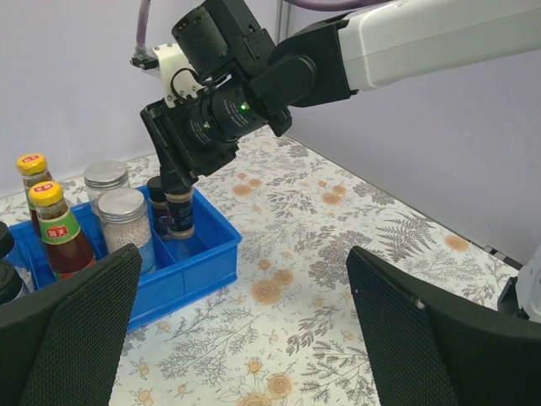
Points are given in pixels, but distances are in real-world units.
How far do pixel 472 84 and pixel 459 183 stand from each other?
0.614 ft

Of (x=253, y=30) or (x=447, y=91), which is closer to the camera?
(x=253, y=30)

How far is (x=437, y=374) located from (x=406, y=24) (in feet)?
0.812

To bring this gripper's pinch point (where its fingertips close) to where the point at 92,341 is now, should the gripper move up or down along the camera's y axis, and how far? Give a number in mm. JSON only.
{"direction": "down", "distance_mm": 19}

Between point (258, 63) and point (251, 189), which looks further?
point (251, 189)

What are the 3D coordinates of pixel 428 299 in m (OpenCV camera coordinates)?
(0.039, 0.024, 0.093)

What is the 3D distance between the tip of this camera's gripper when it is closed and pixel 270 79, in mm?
200

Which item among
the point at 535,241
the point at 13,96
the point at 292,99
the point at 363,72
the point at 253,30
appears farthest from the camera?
the point at 535,241

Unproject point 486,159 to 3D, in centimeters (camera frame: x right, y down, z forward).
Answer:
(39.3, -8.0, 68.3)

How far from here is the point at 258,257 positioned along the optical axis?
0.599 m

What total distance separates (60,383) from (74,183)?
28.99 inches

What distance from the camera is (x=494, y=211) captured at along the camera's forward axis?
2.298 ft

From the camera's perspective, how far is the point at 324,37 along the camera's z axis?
282mm

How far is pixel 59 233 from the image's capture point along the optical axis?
1.309 feet

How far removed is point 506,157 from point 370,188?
0.808ft

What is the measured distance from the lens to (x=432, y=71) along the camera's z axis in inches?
10.68

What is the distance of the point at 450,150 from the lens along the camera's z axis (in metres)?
0.727

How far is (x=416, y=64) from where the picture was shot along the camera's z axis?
0.271 metres

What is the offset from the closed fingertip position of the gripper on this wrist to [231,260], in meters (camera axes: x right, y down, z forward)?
(-0.046, 0.061, 0.369)

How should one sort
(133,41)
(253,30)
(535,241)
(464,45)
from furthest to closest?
1. (133,41)
2. (535,241)
3. (253,30)
4. (464,45)

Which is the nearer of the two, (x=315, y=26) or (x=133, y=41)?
(x=315, y=26)

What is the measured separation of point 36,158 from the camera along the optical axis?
0.427 metres

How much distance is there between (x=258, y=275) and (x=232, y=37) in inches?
14.16

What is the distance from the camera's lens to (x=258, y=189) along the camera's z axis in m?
0.757

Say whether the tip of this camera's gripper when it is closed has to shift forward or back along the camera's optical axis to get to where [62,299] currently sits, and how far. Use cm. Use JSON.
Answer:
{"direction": "back", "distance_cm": 6.3}

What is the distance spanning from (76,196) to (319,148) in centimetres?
60.8

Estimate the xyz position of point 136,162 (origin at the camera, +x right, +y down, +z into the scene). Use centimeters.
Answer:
(-30.3, -9.1, 80.4)
